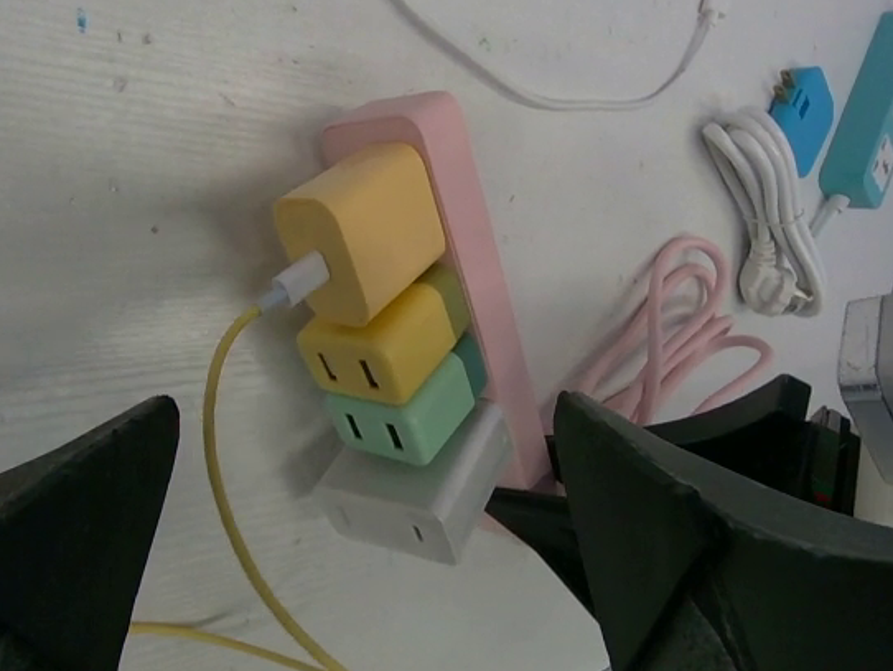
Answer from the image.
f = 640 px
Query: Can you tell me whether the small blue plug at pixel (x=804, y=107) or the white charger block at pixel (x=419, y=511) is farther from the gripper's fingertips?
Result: the small blue plug
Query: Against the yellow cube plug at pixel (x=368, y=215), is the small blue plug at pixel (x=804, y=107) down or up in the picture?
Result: up
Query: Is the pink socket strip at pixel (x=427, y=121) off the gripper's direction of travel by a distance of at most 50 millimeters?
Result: yes
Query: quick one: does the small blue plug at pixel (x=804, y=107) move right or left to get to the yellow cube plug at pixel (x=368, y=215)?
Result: left
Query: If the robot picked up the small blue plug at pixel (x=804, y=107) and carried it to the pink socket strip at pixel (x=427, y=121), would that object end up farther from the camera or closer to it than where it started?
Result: closer
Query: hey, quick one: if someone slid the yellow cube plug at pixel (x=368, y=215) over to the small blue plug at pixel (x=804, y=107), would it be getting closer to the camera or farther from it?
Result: farther
